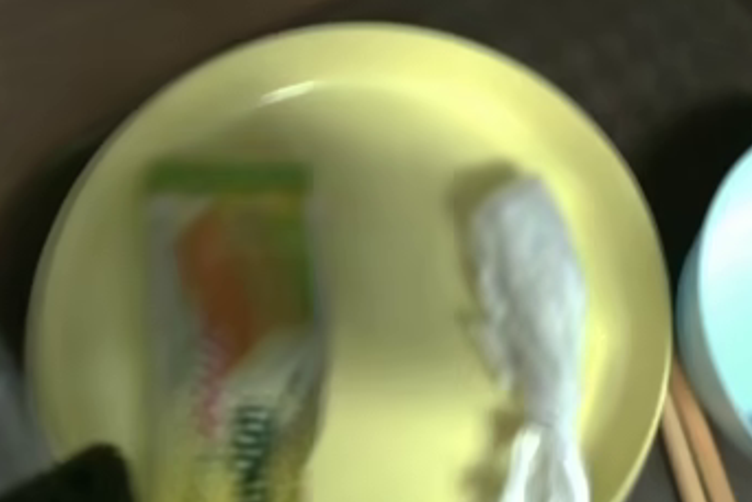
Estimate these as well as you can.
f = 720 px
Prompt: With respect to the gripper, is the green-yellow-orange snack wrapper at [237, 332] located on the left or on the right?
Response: Left

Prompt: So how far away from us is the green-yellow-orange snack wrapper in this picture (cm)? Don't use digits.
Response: Twenty-one centimetres

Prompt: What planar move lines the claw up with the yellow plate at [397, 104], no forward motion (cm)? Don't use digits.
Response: Two centimetres to the left / zero centimetres up

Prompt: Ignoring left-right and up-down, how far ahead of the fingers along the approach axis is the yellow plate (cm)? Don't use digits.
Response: Sixteen centimetres

